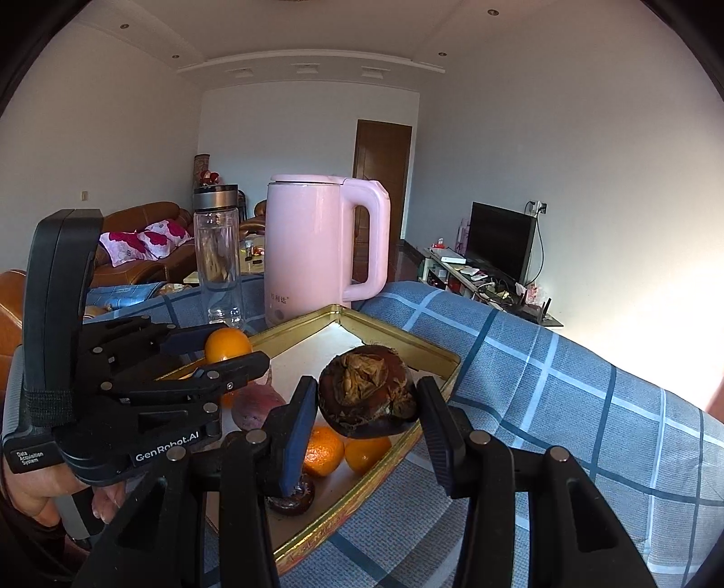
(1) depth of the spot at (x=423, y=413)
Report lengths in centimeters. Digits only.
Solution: 9.9
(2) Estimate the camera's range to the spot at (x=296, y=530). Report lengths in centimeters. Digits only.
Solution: 14.3
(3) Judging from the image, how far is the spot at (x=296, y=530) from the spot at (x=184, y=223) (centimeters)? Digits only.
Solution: 374.1
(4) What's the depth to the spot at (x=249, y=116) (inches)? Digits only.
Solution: 127.9
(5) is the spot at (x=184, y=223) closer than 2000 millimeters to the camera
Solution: No.
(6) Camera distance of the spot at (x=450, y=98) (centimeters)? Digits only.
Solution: 253.6
